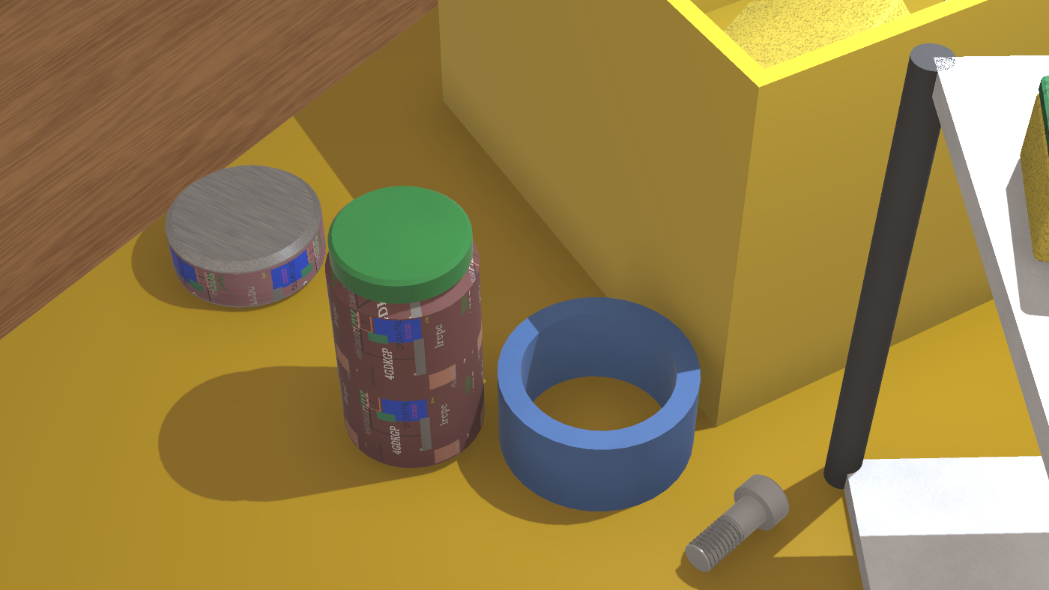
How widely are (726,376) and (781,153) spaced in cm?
14.0

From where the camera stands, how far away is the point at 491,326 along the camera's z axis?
880 mm

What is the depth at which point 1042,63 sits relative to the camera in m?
0.62

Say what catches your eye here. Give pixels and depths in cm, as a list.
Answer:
- bolt (739, 521): 76.6 cm

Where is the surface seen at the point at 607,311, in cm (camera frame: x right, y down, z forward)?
(4.2, 0.8, 82.1)

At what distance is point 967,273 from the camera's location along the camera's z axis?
860 millimetres

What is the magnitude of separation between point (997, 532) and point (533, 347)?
0.24m

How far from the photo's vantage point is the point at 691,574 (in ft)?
2.52

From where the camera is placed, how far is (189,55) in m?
2.38

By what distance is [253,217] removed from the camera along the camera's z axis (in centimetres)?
88.9

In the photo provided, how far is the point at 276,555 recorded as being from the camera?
0.78 metres

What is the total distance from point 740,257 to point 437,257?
0.14 m

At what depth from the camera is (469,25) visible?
3.048 feet

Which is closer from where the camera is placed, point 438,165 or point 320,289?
point 320,289

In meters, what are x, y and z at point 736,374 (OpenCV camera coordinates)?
(0.105, 0.039, 0.808)

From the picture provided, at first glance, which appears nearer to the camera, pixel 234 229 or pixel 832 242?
pixel 832 242

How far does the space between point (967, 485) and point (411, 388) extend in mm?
272

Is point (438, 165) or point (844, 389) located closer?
point (844, 389)
